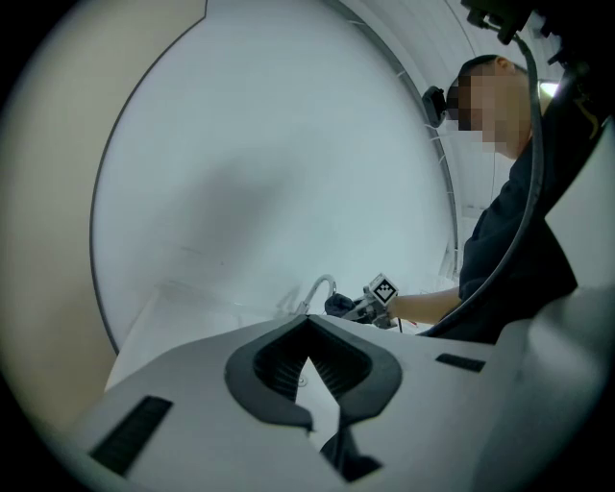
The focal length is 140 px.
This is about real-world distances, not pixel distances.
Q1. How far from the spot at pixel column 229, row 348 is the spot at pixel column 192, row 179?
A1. roughly 19.3in

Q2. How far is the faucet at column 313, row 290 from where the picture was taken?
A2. roughly 22.0in

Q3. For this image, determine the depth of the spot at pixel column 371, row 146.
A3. roughly 26.8in

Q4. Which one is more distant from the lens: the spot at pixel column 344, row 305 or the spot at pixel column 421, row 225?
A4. the spot at pixel column 421, row 225

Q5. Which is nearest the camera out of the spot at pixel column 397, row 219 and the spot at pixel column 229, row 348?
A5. the spot at pixel column 229, row 348

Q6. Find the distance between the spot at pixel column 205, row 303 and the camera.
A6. roughly 16.1in

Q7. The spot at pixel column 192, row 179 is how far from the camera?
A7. roughly 13.8in

